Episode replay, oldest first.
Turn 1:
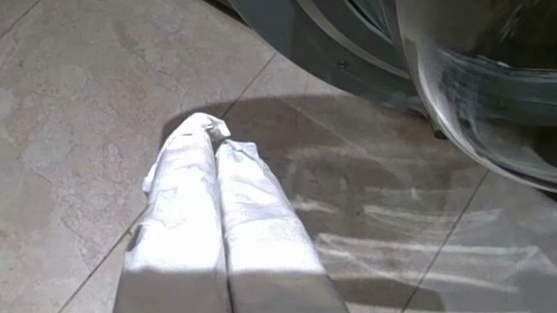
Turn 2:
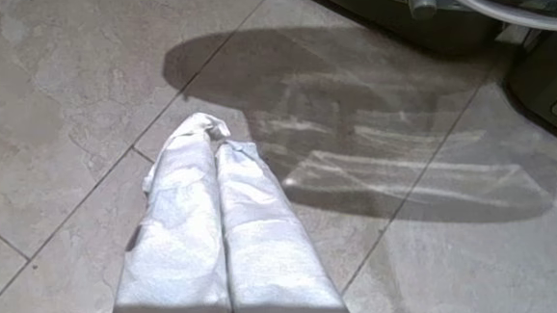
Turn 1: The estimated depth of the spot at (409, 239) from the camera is 87.1 cm.
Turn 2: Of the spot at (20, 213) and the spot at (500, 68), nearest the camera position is the spot at (20, 213).
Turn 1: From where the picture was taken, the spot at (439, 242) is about 87.8 cm away.
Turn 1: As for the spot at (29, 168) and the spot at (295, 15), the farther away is the spot at (29, 168).
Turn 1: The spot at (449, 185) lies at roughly 91.7 cm from the camera.
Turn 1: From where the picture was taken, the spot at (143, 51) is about 92.1 cm away.
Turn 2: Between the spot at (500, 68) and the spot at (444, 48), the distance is 9.5 cm.
